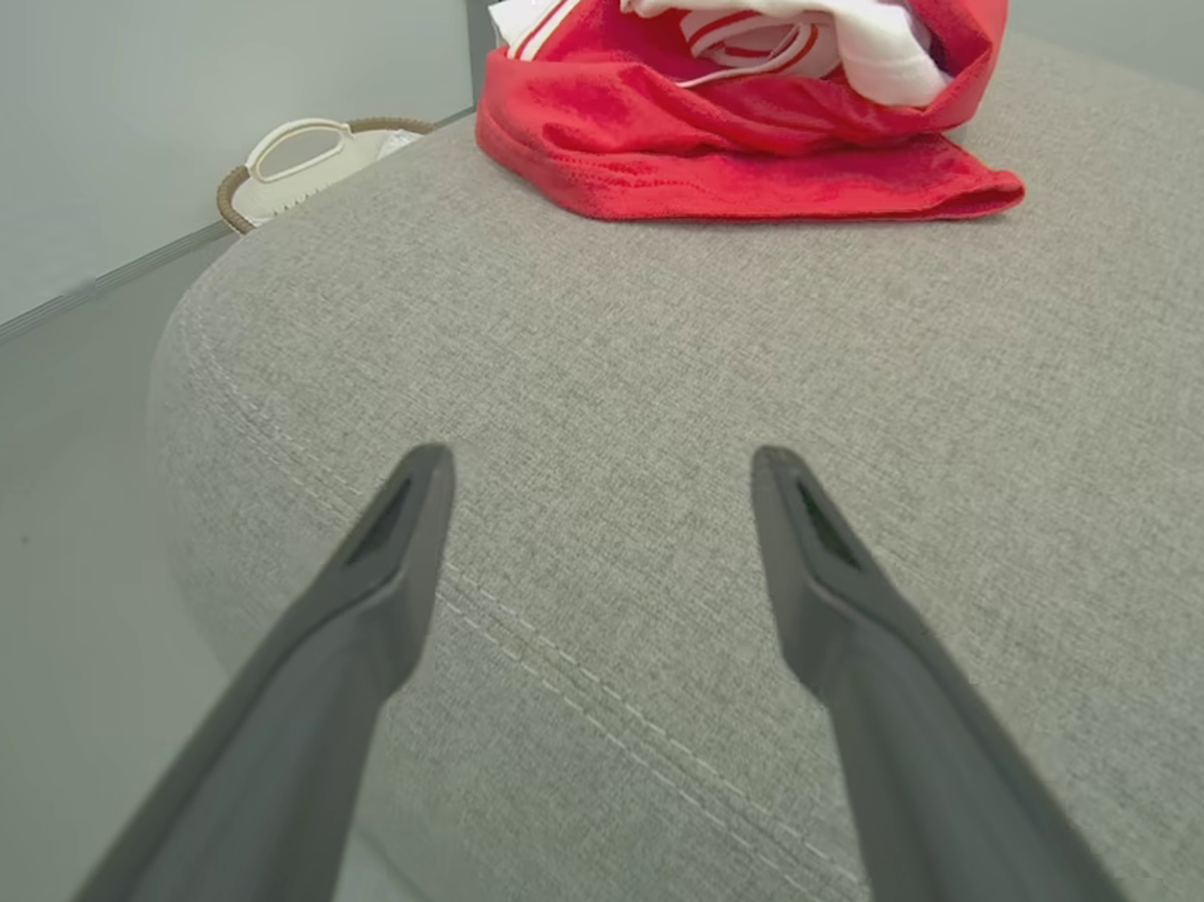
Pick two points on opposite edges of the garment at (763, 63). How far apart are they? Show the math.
Actual size ≈ 18.0 cm
Opposite edges: (487, 63), (993, 63)
Apparent size = 993 - 487 = 506 px
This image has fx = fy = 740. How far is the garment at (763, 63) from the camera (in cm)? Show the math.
Distance from the camera = focal length × actual size / apparent size = 740 × 18.0 / 506 = 26.3 cm
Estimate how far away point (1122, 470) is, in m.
0.190
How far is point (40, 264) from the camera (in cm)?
61.1
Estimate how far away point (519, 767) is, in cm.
18.1
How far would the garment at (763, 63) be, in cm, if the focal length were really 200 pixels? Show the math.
Distance from the camera = focal length × actual size / apparent size = 200 × 18.0 / 506 = 7.1 cm
